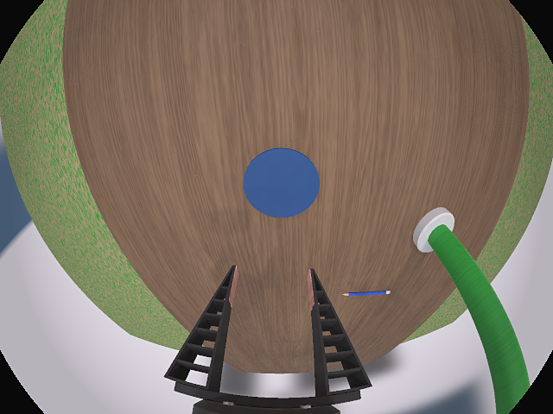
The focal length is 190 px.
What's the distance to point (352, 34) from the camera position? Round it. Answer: 14 cm
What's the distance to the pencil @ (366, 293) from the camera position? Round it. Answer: 36 cm
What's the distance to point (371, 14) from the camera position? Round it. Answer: 12 cm
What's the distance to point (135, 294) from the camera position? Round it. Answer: 194 cm
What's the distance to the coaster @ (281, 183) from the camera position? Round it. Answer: 23 cm
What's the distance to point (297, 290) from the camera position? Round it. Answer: 36 cm
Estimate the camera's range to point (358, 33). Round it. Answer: 14 cm
